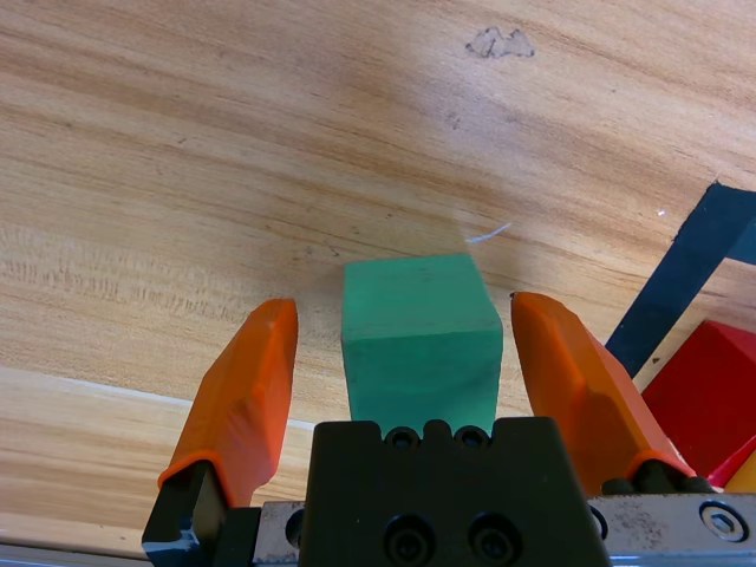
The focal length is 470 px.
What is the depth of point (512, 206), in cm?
14.0
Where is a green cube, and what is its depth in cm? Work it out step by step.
Pixel: (421, 325)
Edges: (343, 349), (502, 341)
Apparent size = √((502 - 343)² + (349 - 341)²) = 159 px
Real size ≈ 3.9 cm
Depth = focal length × real size / apparent size = 470 × 3.9 / 159 = 11.5 cm
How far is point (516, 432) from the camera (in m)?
0.076
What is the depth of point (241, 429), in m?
0.095
